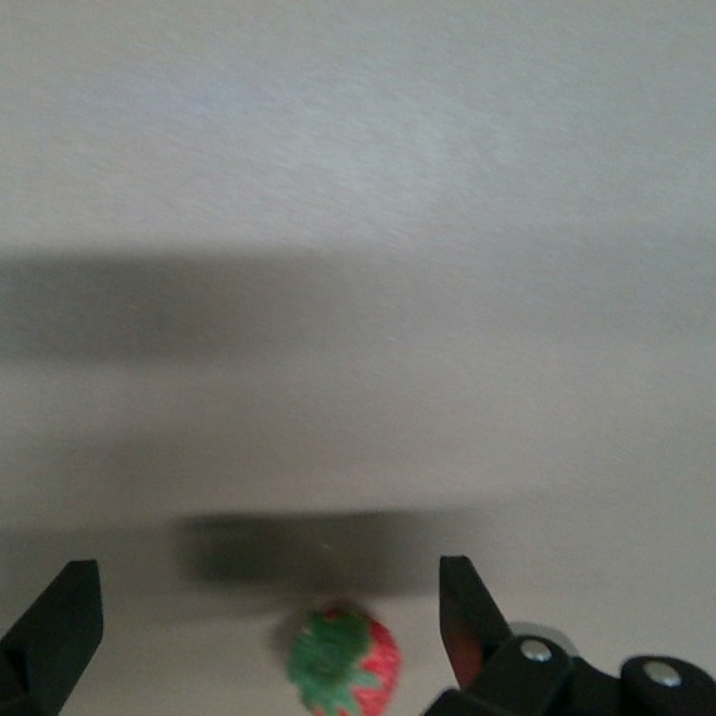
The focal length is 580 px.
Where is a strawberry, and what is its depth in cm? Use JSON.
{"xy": [343, 660], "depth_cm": 15.8}
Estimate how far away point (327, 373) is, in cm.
16.3
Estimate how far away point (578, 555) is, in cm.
18.2
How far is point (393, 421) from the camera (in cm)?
16.8
